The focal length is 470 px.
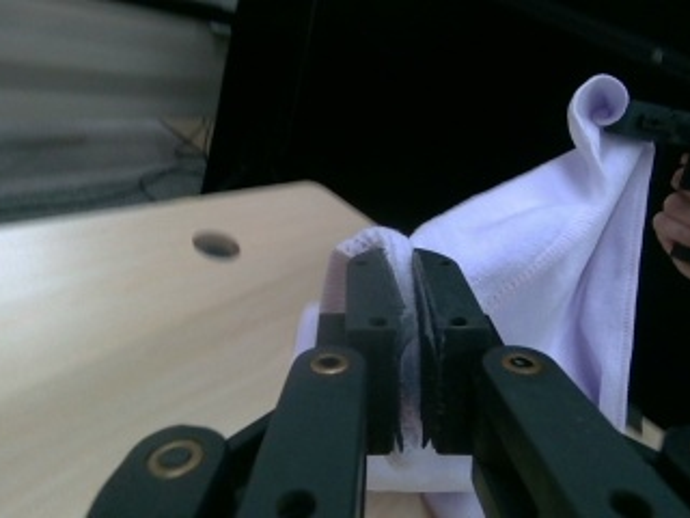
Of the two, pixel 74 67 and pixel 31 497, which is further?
pixel 74 67

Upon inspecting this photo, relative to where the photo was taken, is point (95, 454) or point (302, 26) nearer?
point (95, 454)

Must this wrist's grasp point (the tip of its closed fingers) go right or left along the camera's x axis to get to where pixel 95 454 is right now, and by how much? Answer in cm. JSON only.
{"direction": "left", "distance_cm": 15.9}

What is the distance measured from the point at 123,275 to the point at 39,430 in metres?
0.16

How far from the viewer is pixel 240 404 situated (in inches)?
13.50

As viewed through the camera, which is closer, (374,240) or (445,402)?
(445,402)

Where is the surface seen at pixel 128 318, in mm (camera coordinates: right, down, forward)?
(-170, 47, 370)

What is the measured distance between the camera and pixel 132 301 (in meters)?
0.39

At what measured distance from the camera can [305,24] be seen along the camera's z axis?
1.22 metres

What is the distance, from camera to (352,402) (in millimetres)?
63

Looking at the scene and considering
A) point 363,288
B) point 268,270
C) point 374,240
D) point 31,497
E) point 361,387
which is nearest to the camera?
point 361,387

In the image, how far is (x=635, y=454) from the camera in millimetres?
51

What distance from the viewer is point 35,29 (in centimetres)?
124.7

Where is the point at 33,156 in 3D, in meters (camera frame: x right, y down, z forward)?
(-1.071, -0.353, 1.620)

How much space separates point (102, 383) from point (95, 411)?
2.3cm

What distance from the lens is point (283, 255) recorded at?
52.3 centimetres

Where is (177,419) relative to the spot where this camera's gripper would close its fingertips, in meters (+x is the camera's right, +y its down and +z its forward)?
(-0.124, 0.100, 0.202)

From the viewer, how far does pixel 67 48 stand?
4.399 ft

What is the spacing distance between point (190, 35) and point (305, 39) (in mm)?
609

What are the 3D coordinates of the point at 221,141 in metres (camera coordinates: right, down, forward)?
(-0.372, -0.353, 1.413)

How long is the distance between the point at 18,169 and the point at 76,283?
4.828 ft

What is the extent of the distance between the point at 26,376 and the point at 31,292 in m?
0.08

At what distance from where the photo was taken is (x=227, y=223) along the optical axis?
53.2 centimetres

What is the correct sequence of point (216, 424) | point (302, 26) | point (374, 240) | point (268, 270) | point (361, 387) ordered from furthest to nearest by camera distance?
point (302, 26) > point (268, 270) > point (216, 424) > point (374, 240) > point (361, 387)

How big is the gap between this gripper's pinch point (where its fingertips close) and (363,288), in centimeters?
2.3

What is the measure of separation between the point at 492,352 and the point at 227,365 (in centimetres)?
32.4

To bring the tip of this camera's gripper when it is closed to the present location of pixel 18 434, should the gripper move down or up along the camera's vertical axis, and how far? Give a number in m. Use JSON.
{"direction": "down", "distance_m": 0.094}
